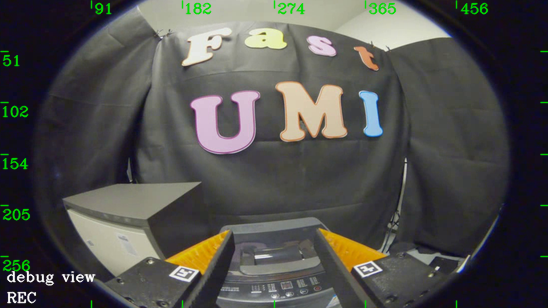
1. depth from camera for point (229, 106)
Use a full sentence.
From the viewpoint of this photo, point (229, 106) is 65.0 centimeters away.
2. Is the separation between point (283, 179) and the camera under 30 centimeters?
nope
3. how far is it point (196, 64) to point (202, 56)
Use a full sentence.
The distance separating point (196, 64) and point (202, 56) is roughly 6.4 centimeters.
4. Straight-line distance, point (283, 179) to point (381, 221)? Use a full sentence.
The estimated distance from point (381, 221) to point (283, 179) is 75.4 centimeters.
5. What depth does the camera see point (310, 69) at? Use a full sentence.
From the lens, point (310, 69) is about 68.7 centimeters away.
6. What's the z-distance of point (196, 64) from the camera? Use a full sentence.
Point (196, 64) has a depth from the camera of 62.3 centimeters.
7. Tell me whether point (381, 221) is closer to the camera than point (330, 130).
nope
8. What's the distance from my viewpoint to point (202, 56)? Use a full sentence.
The z-distance from the camera to point (202, 56) is 62.6 centimeters.
